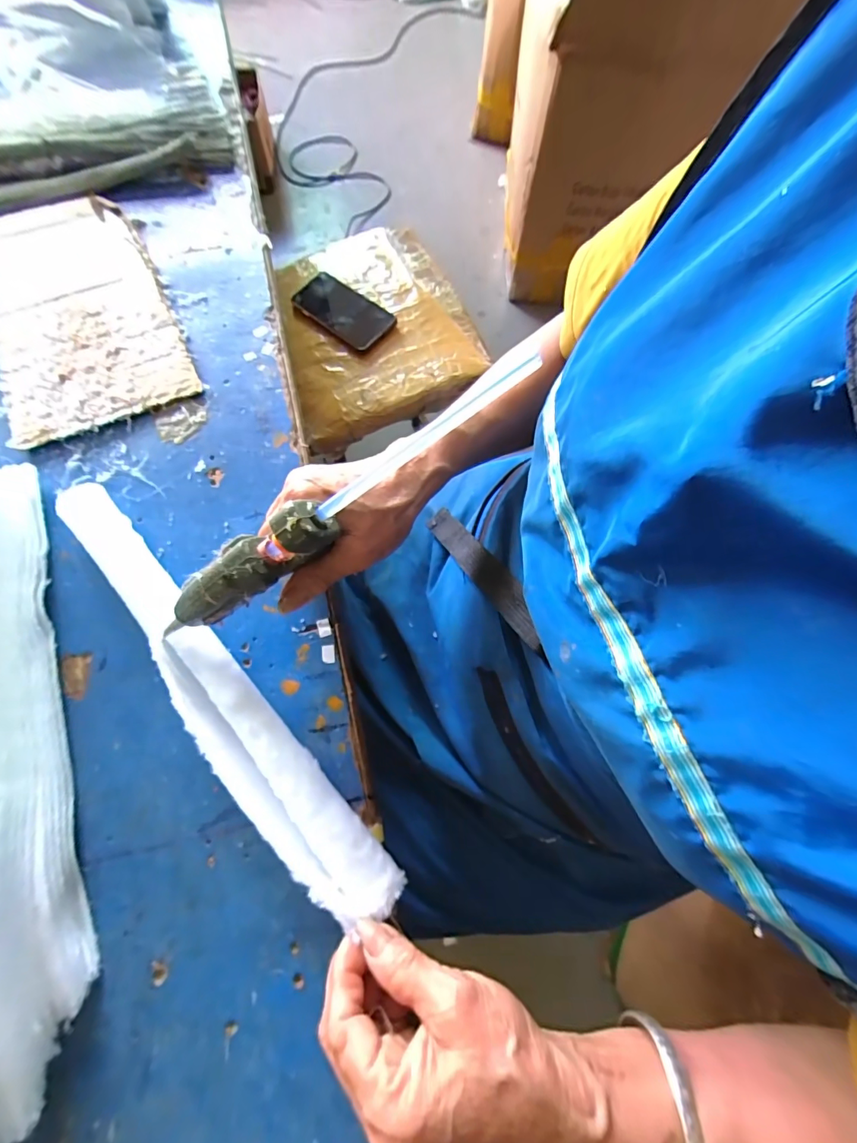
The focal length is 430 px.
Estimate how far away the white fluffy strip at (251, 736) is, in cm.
27.3
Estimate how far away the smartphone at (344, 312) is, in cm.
67.7
